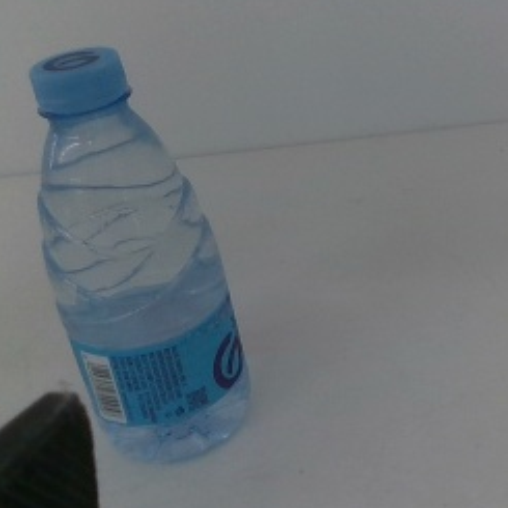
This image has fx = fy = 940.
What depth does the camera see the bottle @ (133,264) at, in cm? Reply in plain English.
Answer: The bottle @ (133,264) is at a depth of 34.1 cm.
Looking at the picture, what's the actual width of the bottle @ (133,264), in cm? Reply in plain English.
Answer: The bottle @ (133,264) measures 6.1 cm across.
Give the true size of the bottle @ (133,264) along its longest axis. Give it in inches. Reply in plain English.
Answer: A ruler laid along the bottle @ (133,264) would read about 6.5 in.
